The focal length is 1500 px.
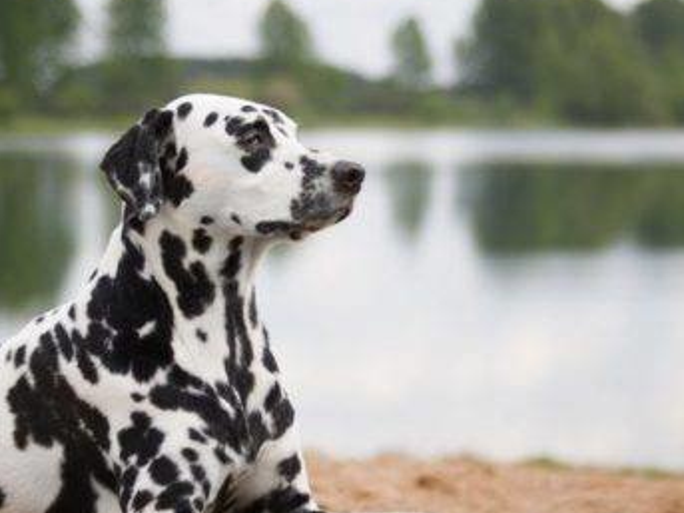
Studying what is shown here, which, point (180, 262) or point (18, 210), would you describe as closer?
point (180, 262)

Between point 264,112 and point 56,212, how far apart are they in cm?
4339

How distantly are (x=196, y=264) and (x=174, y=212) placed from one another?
0.22 metres

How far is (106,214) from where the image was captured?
48467mm

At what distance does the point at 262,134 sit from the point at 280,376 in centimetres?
99

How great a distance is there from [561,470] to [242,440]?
7.83 metres

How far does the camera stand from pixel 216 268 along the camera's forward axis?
231 inches

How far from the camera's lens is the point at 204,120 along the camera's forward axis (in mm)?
5893

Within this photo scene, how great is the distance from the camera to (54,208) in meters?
50.0

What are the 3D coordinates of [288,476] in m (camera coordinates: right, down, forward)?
(-0.22, 0.88, 6.01)

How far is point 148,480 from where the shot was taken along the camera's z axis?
5639mm

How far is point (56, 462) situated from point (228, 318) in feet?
2.91

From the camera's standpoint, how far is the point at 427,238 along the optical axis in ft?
145

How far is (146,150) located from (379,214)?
4668 centimetres

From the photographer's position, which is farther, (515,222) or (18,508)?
(515,222)

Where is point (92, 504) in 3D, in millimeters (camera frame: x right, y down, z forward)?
(-986, 979, 5894)

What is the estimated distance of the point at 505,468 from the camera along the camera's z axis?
1249 cm

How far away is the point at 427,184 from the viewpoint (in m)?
67.1

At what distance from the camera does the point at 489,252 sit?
40.3 m

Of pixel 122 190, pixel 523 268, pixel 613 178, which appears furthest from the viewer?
pixel 613 178

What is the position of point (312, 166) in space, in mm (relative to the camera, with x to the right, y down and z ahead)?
(-114, -342, 5737)

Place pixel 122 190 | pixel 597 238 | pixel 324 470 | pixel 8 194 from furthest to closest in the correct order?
pixel 8 194 → pixel 597 238 → pixel 324 470 → pixel 122 190

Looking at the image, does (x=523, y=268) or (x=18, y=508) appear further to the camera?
(x=523, y=268)
